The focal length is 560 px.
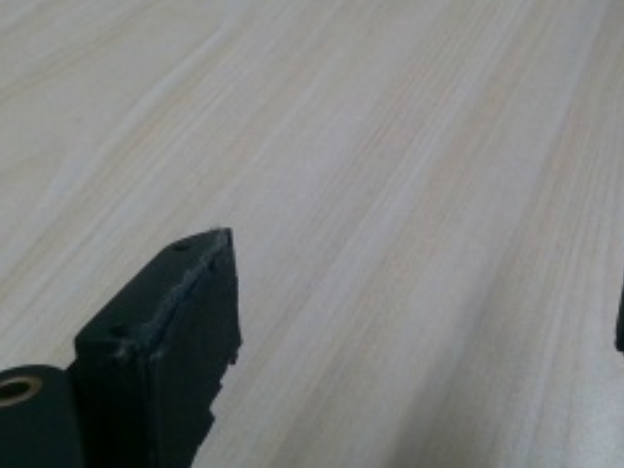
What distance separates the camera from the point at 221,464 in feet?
0.422

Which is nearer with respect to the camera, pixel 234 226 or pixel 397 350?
pixel 397 350

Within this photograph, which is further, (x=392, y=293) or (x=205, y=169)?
(x=205, y=169)

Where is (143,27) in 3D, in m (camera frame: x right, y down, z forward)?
(-0.059, -0.074, 0.207)

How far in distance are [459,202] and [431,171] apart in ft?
0.045

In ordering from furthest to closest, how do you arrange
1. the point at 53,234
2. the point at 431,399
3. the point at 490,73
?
the point at 490,73
the point at 53,234
the point at 431,399

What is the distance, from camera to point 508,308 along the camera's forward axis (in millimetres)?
147

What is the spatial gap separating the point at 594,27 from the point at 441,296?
0.138 metres

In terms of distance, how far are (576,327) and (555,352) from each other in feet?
0.034

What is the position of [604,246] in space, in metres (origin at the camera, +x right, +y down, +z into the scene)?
(0.086, 0.004, 0.156)

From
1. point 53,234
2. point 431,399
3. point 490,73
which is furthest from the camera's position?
point 490,73

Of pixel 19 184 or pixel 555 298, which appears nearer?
pixel 555 298

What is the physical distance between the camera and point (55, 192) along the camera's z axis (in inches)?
6.66

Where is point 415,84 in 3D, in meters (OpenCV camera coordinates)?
(0.036, -0.052, 0.192)

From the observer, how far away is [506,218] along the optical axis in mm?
162

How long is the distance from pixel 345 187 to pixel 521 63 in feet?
0.286

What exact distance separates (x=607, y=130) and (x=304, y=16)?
11.6 cm

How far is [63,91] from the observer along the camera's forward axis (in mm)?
190

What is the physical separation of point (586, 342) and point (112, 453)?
119mm

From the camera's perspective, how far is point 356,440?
13.0 cm

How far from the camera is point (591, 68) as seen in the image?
0.643 ft

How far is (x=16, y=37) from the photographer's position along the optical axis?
0.204 metres

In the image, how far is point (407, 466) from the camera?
127mm
